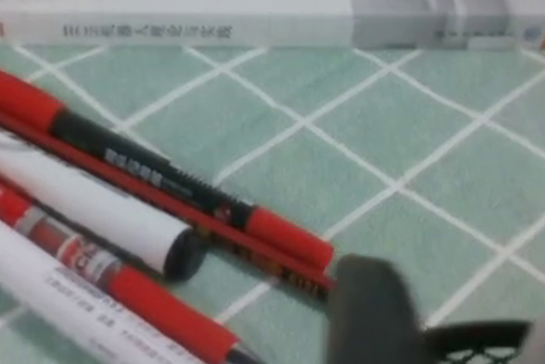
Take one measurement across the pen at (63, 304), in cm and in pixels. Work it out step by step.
Real span ≈ 1.4 cm
Edge pixels: (50, 322), (82, 280)
Span in the image = √((82 - 50)² + (322 - 280)²) = 53 px
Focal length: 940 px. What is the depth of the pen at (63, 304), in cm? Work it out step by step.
Depth = focal length × real span / span in the image = 940 × 1.4 / 53 = 24.8 cm
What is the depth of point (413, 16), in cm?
35.7
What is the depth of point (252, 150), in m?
0.318
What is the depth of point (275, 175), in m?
0.309
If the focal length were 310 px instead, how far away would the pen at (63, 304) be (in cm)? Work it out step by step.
Depth = focal length × real span / span in the image = 310 × 1.4 / 53 = 8.2 cm
